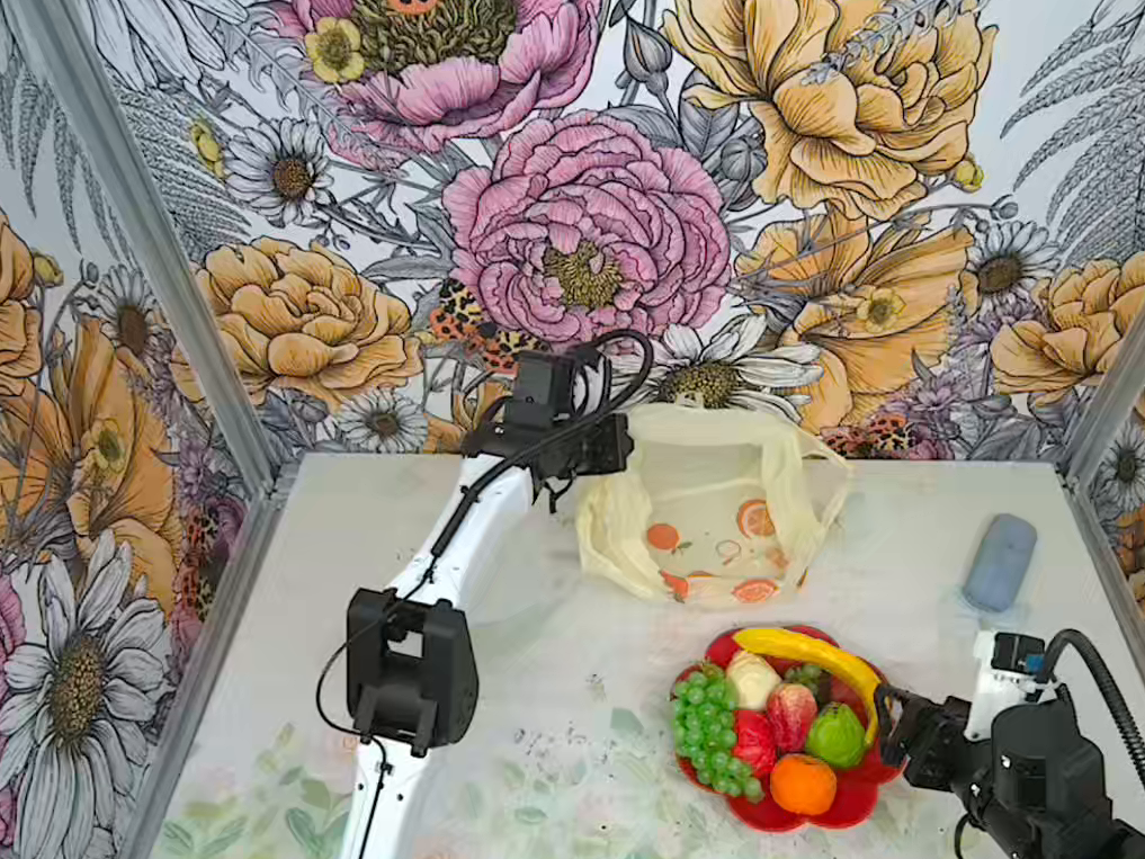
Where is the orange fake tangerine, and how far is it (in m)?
(801, 783), 0.871 m
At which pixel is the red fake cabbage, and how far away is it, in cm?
(754, 743), 89.4 cm
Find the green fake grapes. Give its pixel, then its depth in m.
(704, 704), 0.889 m
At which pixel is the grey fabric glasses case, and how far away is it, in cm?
(996, 573), 111.1 cm
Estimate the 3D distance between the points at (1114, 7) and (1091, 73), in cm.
6.2
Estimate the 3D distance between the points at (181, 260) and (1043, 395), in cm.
112.3
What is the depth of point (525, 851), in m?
0.884
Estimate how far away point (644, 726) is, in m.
0.976
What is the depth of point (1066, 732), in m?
0.584
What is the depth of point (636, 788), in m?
0.931
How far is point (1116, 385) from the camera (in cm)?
114.0
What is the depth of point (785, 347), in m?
1.122
